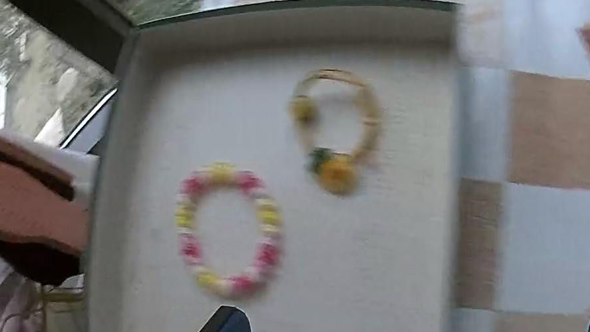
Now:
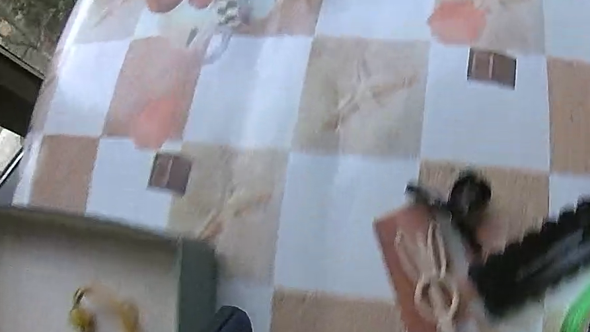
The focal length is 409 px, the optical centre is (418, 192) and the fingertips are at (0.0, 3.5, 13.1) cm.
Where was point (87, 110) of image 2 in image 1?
out of view
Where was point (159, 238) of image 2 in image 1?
[437, 3]
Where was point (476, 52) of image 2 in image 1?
out of view
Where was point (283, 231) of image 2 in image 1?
[510, 33]
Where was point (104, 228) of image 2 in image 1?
[359, 11]
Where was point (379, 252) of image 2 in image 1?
[585, 49]
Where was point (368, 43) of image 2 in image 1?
out of view
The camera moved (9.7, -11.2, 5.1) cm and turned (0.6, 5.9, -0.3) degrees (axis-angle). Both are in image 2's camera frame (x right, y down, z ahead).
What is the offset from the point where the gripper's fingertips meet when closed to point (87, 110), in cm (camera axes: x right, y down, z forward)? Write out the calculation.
Match in image 1: out of view, so can't triangulate
Depth by eye ~ 19.0 cm
Right of the camera ~ -20.8 cm
Down from the camera ~ -5.2 cm
Offset = (right, down, depth) - fingertips = (-20.8, -5.2, 19.0) - (0.0, 3.5, 13.1) = (-20.8, -8.7, 5.9) cm
Between the fingers? no
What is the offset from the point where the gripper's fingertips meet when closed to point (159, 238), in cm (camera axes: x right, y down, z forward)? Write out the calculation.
Match in image 1: (437, 3)
Lens distortion: too large to triangulate
Depth by eye ~ 15.1 cm
Right of the camera ~ -11.2 cm
Down from the camera ~ 2.0 cm
Offset = (right, down, depth) - fingertips = (-11.2, 2.0, 15.1) - (0.0, 3.5, 13.1) = (-11.2, -1.5, 2.0) cm
Between the fingers? no
